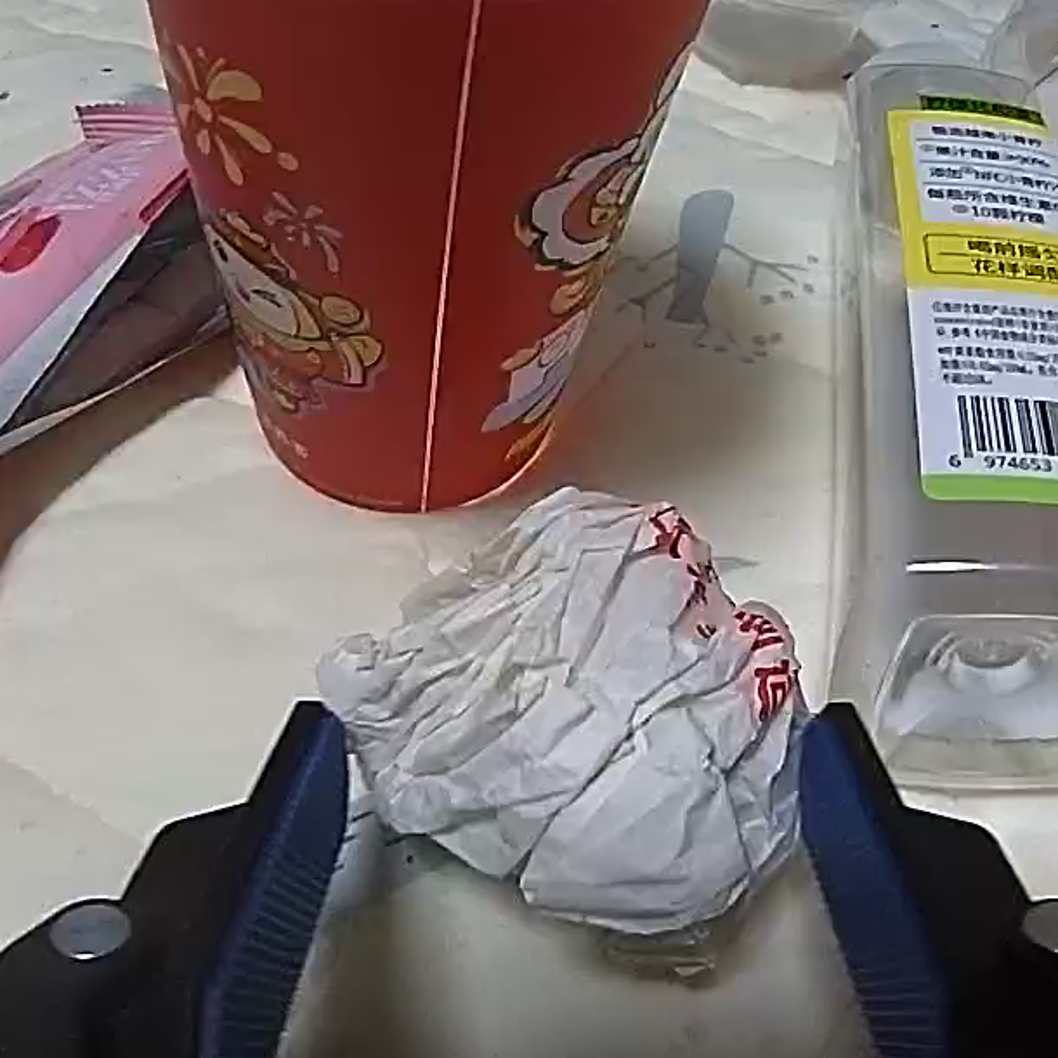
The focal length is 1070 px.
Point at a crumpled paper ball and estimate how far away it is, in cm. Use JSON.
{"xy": [588, 737], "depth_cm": 10.5}
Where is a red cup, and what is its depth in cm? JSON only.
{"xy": [441, 148], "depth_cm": 11.3}
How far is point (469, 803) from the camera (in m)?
0.108
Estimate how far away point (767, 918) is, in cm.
13.6
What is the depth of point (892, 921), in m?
0.084
